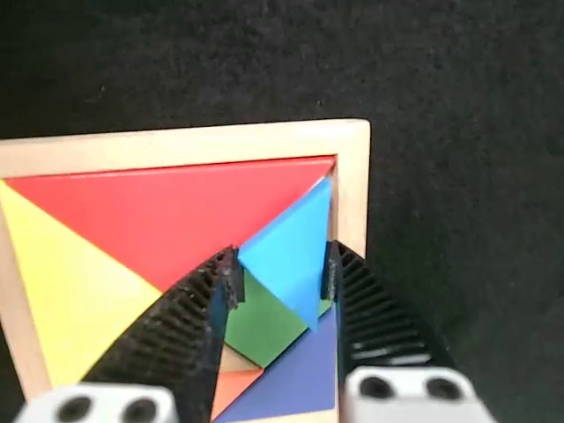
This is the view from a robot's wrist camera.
Prompt: Find the depth of the big red triangle at (x=159, y=207). [cm] No need to be exact. Leave out the unit.
Response: 13

Prompt: How far from the camera would you say the light blue triangle at (x=291, y=256) is (cm)? No need to be exact. Leave out the unit.
Response: 13

Prompt: How far away does the yellow triangle at (x=62, y=292) sit from the point where this was shot (cm)? No need to be exact. Leave out the unit.
Response: 14

Prompt: Tell me how far into the scene the point at (x=365, y=246) sits, measured from the camera. [cm] No need to be exact. Leave out the unit.
Response: 15

Prompt: How far is the light blue triangle at (x=291, y=256) to the square wooden tray at (x=177, y=137) (cm)? No need to be exact. Leave out the unit.
Response: 5

Prompt: Find the distance between the square wooden tray at (x=177, y=137) and the camera. [cm] No need to be exact. Leave out the unit.
Response: 12

Prompt: The big red triangle at (x=159, y=207) is how far from the yellow triangle at (x=62, y=292) (cm)? No need to be exact. Leave out the unit.
Response: 4

Prompt: Find the distance between the point at (x=318, y=229) and the camera. [cm] No need to be exact. Leave out the unit.
Response: 13

